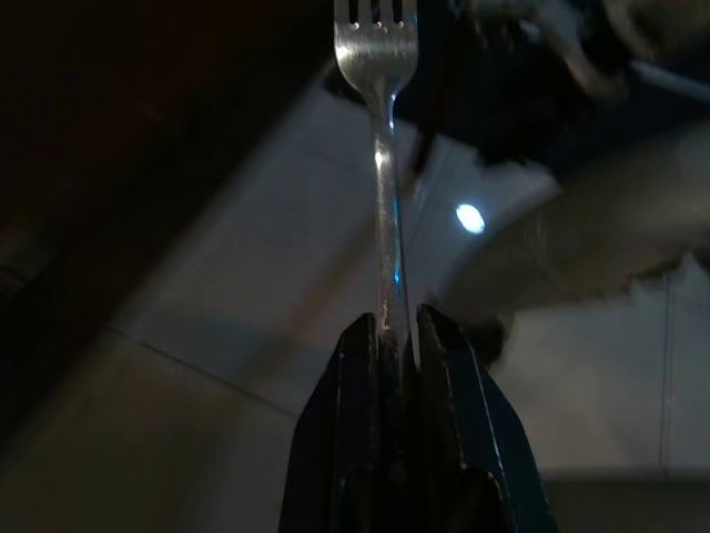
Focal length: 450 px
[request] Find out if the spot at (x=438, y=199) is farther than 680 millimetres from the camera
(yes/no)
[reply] yes
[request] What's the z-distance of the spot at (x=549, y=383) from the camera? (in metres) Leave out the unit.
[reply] 0.85
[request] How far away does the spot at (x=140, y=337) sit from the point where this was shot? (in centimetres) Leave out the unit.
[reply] 86
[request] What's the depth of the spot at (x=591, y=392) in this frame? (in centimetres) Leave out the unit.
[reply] 85
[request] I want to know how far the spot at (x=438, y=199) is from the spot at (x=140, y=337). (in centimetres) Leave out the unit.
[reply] 70
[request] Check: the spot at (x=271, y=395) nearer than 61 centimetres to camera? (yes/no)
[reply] no
